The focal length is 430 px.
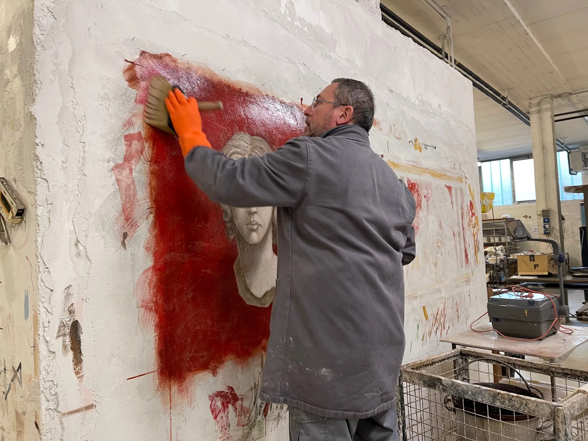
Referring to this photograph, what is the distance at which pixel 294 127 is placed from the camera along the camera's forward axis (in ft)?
6.40

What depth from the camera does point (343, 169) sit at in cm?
133

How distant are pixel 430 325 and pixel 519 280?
184 inches

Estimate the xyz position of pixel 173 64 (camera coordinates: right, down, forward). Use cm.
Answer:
(-42, -54, 148)

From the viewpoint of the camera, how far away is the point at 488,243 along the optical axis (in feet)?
38.1

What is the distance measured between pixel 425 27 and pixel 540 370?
4079mm

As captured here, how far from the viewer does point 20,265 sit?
1.20 m

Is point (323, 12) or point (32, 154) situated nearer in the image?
point (32, 154)

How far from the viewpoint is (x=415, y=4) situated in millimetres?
4398

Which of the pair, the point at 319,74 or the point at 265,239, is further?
the point at 319,74

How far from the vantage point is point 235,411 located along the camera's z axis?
1587 millimetres

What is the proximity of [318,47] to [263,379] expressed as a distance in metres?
1.59

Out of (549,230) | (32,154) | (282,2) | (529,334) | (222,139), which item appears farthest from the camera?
(549,230)

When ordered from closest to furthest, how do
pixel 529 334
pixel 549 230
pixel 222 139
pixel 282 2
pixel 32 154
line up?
pixel 32 154 < pixel 222 139 < pixel 282 2 < pixel 529 334 < pixel 549 230

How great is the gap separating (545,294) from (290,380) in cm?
217

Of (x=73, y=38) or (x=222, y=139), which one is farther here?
(x=222, y=139)

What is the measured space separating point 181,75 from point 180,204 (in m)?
0.46

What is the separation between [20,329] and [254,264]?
2.67ft

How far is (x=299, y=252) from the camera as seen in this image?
53.5 inches

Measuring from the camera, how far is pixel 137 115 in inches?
53.8

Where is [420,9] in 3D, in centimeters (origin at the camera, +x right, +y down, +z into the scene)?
(133, -222, 450)

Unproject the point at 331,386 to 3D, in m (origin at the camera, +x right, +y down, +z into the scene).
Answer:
(0.11, 0.49, 1.26)

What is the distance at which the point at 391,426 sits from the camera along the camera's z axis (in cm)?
148
